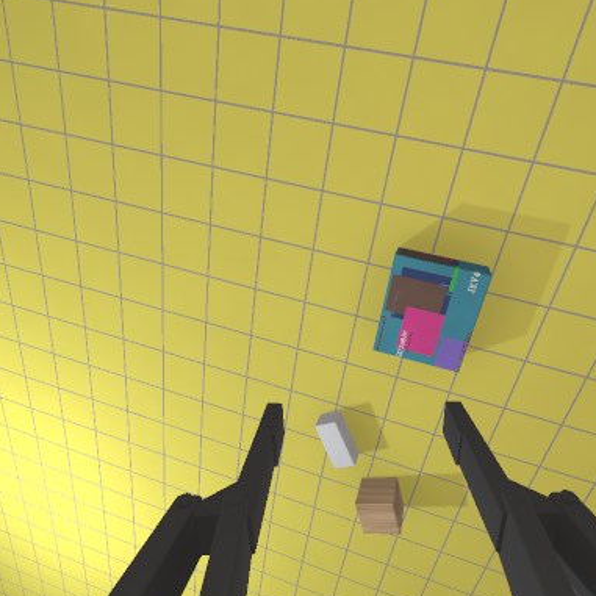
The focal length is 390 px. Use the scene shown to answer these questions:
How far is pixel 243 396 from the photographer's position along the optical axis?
41.2 centimetres

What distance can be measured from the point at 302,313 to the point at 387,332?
8.6 cm

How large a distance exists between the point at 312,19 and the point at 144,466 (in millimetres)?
499

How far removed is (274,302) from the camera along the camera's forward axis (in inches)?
14.38

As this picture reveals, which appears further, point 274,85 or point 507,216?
point 274,85

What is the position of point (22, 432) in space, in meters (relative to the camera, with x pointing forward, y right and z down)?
(0.556, -0.368, 0.184)

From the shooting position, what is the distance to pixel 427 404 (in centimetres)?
34.4

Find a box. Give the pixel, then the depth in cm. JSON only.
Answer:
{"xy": [430, 308], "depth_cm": 28.9}

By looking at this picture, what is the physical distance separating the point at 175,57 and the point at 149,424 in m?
0.372

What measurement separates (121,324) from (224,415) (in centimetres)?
14.5

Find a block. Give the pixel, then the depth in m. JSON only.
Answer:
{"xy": [337, 440], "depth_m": 0.364}

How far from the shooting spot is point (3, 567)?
2.324 feet

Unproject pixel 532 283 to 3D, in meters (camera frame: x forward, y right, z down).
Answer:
(0.285, 0.179, -0.010)

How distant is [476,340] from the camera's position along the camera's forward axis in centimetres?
31.2

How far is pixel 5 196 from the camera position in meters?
0.431

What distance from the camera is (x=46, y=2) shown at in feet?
1.155

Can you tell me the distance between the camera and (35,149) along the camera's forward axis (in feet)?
1.315

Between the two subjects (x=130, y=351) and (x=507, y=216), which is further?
(x=130, y=351)
